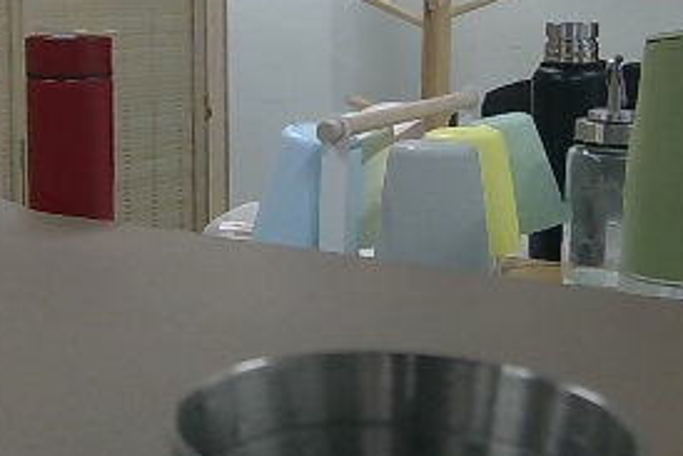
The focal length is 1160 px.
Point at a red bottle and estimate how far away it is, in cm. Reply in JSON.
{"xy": [68, 80], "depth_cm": 81.5}
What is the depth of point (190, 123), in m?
2.01
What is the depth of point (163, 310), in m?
0.57
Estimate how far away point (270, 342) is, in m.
0.51
